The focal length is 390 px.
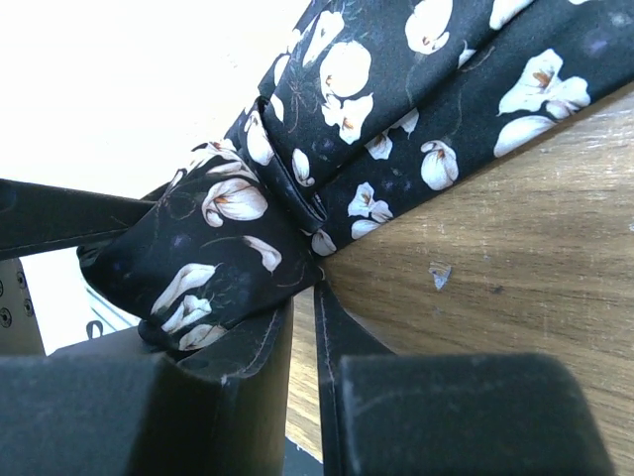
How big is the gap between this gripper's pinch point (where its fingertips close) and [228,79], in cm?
9.3

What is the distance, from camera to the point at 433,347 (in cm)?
12.1

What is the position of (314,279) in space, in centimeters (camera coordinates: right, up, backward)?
(-0.2, -1.2, -12.5)

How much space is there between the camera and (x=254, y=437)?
0.224 feet

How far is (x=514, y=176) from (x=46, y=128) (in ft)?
1.660

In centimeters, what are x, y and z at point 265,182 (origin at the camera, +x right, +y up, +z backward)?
(-1.8, 1.9, -13.3)

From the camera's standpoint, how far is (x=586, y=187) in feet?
0.263

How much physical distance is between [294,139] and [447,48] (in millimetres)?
52

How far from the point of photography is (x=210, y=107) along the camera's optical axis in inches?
6.98

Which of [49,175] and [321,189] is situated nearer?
[321,189]

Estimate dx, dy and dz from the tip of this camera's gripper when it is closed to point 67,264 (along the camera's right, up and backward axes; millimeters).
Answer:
(-323, -12, -354)

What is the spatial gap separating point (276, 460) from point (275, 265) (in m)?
0.051

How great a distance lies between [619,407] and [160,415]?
99mm

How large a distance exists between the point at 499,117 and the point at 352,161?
4.2cm

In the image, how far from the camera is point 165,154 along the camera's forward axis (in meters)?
0.226

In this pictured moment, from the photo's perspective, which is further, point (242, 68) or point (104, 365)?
point (242, 68)

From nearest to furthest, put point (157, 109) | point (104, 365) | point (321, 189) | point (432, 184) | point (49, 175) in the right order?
point (104, 365), point (432, 184), point (321, 189), point (157, 109), point (49, 175)

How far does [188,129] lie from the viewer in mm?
198

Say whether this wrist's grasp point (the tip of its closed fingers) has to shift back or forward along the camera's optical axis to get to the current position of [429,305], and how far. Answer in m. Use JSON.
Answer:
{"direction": "back", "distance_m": 0.031}

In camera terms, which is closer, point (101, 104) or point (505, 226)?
point (505, 226)

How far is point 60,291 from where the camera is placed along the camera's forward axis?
50.3 cm

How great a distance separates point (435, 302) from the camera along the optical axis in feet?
0.381

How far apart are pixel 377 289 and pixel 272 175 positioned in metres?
0.052

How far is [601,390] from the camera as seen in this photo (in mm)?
89

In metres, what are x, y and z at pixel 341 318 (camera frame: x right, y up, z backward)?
(0.006, -0.021, -0.104)

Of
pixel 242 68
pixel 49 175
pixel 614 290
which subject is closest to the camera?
pixel 614 290

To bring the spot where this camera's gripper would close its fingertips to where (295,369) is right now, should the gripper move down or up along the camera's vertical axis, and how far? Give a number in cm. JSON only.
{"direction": "down", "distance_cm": 4.2}
